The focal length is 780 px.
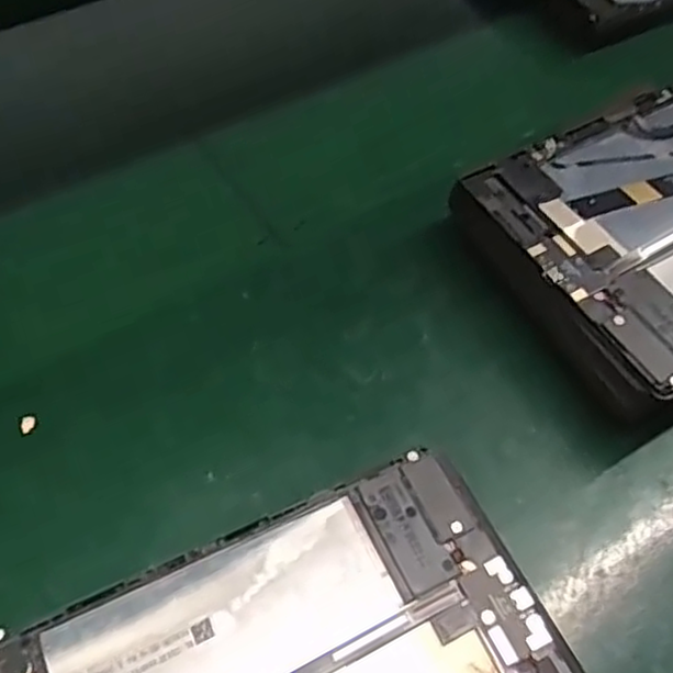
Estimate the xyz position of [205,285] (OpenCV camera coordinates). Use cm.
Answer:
(-7.1, -2.7, 42.3)

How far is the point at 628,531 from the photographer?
0.353m

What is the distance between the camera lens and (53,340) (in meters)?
0.394

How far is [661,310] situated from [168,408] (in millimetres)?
235

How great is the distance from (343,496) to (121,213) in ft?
0.672

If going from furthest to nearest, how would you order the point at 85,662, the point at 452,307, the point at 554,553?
1. the point at 452,307
2. the point at 554,553
3. the point at 85,662

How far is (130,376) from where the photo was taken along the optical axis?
1.267 feet

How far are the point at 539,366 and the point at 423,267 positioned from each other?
8.6 centimetres

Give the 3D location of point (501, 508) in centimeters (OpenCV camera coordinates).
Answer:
(7.4, 7.7, 35.7)

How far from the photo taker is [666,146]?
1.409 feet

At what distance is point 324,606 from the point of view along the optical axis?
0.316 meters

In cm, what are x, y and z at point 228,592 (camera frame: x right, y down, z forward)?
(-4.3, 10.1, 31.7)

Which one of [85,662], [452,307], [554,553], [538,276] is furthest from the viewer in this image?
[452,307]

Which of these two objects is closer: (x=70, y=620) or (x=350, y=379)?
(x=70, y=620)

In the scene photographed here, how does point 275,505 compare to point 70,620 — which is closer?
point 70,620

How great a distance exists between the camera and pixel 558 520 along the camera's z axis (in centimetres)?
35.4

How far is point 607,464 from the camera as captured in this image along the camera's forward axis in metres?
0.372

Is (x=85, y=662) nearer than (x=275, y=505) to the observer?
Yes

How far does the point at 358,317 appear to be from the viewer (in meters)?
0.419

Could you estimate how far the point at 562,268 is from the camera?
14.76 inches

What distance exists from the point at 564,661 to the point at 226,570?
0.444 feet

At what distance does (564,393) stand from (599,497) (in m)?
0.052

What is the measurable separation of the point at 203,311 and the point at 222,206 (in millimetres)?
79
